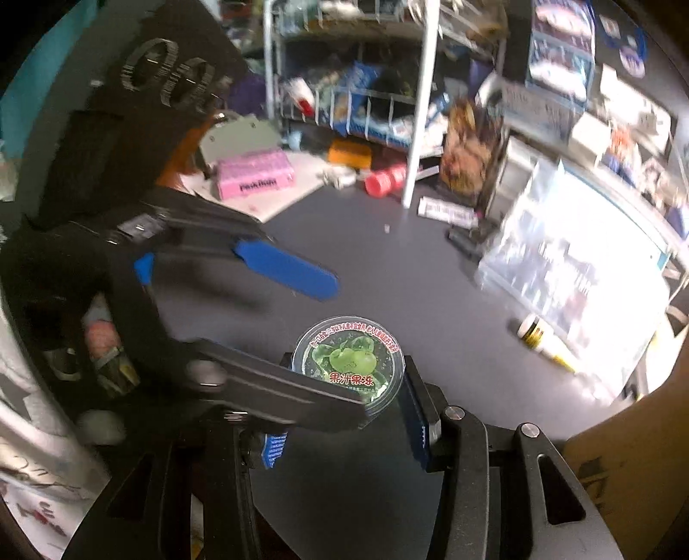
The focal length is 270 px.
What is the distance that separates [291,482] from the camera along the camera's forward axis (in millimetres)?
137

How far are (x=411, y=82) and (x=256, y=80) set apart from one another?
41.4 cm

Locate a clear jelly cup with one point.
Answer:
(349, 366)

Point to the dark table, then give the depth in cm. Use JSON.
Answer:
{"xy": [388, 267], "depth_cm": 26.3}

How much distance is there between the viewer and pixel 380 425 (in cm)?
16.5

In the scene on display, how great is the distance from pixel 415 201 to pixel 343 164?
0.14 m

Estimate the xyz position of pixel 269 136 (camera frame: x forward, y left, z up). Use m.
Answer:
(0.446, 0.149, 0.312)

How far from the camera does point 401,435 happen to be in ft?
0.53

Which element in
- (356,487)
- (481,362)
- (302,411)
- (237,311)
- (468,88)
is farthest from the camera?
(468,88)

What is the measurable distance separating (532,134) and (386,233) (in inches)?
9.38

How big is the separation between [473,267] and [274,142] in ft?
1.43

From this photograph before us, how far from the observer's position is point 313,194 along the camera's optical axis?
0.35 m

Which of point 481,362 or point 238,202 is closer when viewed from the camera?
point 481,362

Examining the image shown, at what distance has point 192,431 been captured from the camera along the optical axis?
0.07 metres

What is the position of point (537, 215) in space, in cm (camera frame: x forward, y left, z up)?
(21.4, -20.2, 8.2)

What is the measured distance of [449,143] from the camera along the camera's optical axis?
0.32 m

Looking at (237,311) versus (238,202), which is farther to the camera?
(238,202)

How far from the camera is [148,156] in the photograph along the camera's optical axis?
0.237ft

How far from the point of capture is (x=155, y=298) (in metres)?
0.23

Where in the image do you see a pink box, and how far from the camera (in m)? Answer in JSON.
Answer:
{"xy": [254, 175], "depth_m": 0.326}
